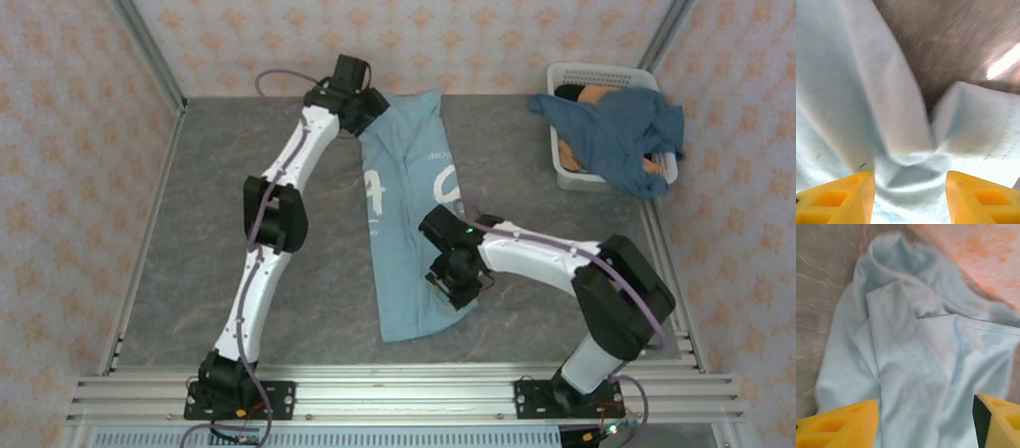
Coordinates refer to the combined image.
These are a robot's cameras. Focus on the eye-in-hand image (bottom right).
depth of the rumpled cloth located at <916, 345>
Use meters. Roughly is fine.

The rumpled cloth located at <916, 345> sits about 0.16m away.

